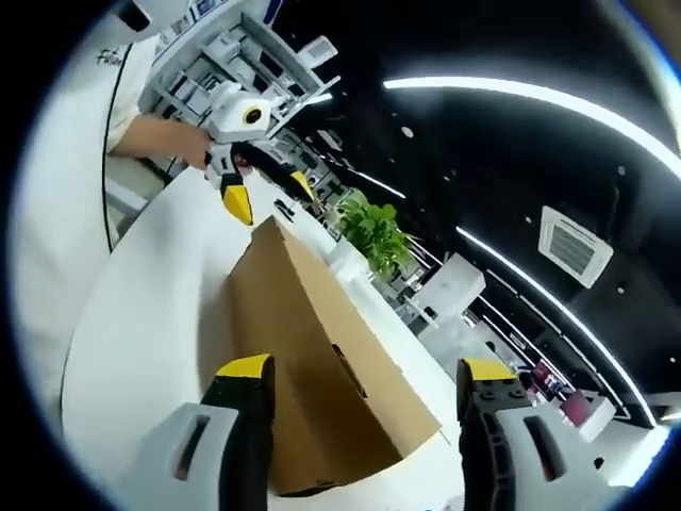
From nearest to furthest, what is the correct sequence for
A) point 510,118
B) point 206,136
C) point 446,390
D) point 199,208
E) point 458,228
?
point 206,136, point 199,208, point 446,390, point 510,118, point 458,228

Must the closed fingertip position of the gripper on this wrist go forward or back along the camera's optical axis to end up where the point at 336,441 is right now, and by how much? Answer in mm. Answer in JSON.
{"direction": "back", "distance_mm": 36}

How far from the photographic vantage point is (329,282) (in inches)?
11.67

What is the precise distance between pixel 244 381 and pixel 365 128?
4.77 metres

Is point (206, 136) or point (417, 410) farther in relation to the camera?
point (206, 136)

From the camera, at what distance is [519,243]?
288.9 cm

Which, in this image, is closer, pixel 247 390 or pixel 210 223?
pixel 247 390

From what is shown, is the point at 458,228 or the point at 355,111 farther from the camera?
the point at 458,228

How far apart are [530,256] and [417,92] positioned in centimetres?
293.9

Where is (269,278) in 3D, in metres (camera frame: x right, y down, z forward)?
(-0.090, 0.019, 0.212)

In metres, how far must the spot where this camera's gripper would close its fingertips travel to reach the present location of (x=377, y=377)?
0.04

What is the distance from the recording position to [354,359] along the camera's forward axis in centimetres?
14.6

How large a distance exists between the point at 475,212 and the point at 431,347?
3.10 metres

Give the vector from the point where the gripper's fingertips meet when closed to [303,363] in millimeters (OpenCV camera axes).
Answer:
(-48, 13, 6)

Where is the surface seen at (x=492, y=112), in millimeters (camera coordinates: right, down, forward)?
(1361, -1514, 1635)

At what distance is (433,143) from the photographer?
2906 millimetres

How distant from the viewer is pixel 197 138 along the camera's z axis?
21.1 cm

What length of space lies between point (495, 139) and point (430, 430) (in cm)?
273.4

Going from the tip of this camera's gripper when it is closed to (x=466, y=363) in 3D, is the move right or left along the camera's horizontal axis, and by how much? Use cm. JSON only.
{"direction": "right", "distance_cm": 4.2}

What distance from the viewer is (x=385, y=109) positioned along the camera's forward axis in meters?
3.02

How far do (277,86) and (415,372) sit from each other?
263.6cm

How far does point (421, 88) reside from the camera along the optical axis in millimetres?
2114

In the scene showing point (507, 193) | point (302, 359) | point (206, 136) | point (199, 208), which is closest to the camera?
point (302, 359)

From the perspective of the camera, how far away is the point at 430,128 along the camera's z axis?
8.771ft

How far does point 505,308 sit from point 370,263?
5.44 meters

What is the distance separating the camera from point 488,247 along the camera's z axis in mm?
3754

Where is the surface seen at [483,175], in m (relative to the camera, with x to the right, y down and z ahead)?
(1.683, -1.147, 2.563)
